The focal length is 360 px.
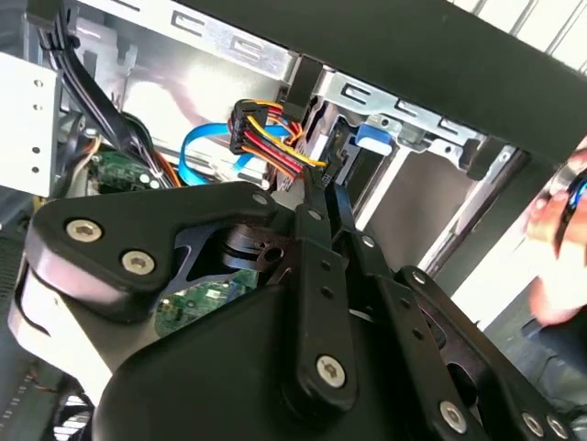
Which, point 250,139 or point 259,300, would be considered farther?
point 250,139

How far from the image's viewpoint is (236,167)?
10.80 inches

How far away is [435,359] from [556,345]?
70.2 centimetres

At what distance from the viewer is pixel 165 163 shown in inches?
10.53

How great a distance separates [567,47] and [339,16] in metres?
0.291

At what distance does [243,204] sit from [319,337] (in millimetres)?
49

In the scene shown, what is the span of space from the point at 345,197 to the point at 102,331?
0.107m

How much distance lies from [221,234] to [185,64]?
236 millimetres

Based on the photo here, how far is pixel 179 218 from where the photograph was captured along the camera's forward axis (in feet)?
0.294

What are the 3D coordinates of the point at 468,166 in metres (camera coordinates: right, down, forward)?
(0.084, -0.024, 0.173)

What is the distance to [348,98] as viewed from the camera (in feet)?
0.488

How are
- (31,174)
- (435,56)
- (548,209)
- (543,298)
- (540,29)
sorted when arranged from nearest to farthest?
(435,56) → (31,174) → (540,29) → (548,209) → (543,298)

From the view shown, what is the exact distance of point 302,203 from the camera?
0.131m

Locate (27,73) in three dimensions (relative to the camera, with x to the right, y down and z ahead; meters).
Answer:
(-0.104, -0.056, 0.141)

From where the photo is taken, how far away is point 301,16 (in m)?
0.128

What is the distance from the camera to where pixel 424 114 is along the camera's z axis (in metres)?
0.154

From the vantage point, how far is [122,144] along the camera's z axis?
0.218 metres

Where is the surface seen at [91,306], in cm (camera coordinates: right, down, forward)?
(-3.9, 1.7, 7.0)

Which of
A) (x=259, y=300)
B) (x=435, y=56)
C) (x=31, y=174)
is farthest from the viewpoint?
(x=31, y=174)

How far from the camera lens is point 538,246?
386 millimetres

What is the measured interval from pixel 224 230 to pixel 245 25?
0.075 metres

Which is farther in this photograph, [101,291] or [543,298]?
[543,298]

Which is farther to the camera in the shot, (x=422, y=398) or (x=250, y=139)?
(x=250, y=139)
